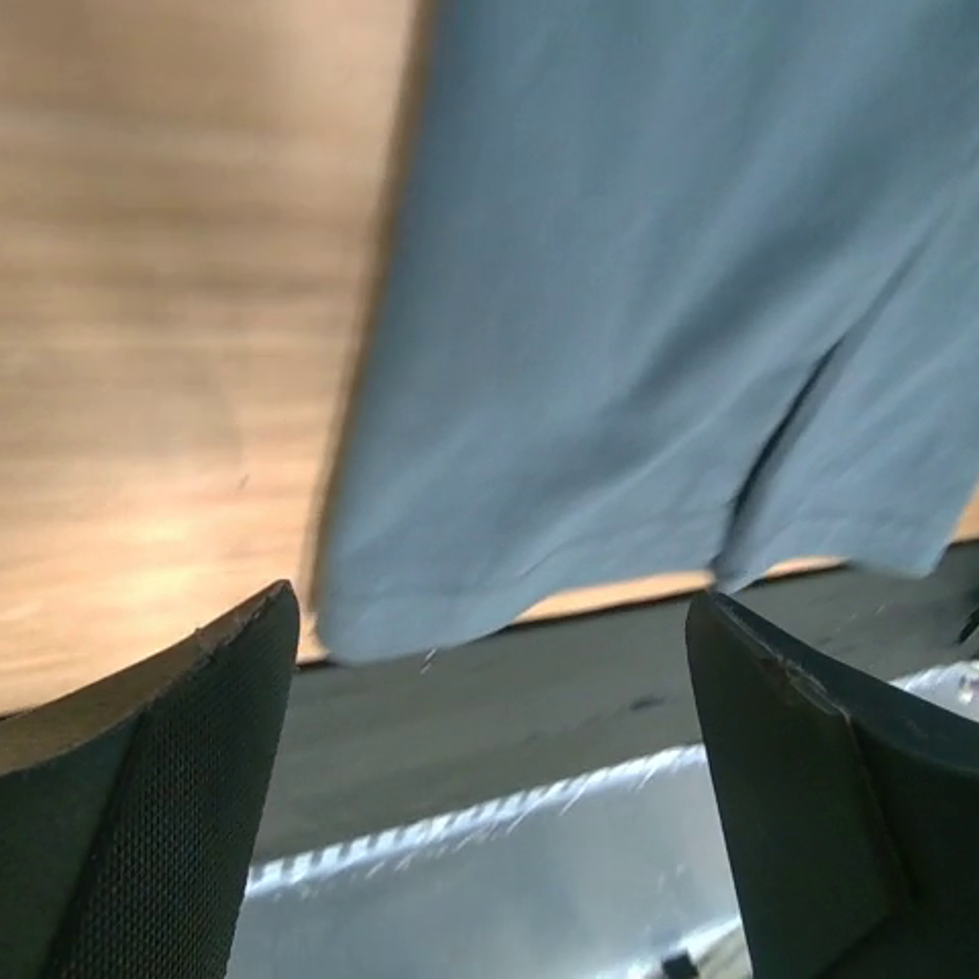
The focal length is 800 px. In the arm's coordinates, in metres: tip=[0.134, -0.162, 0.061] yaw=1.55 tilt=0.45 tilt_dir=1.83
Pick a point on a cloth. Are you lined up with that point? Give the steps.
Cloth: at (743, 270)
Spot straight below the gripper: (409, 444)
Gap right in the picture ≈ 0.087 m
Gap up in the picture ≈ 0.025 m
Picture right, in the arm's axes = (cos(yaw), sin(yaw)) = (cos(1.55), sin(1.55)) = (0.021, 1.000)
Picture up, in the arm's axes = (-sin(yaw), cos(yaw)) = (-1.000, 0.021)
Move = gap right · picture right + gap up · picture up = 0.087 · (0.021, 1.000) + 0.025 · (-1.000, 0.021) = (-0.023, 0.088) m
New position = tip + move = (0.134, -0.162) + (-0.023, 0.088) = (0.111, -0.074) m
Distance to move = √((-0.023)² + 0.088²) = 0.091 m
Lined up (within 0.02 m)? 0.091 ≥ 0.02, so no
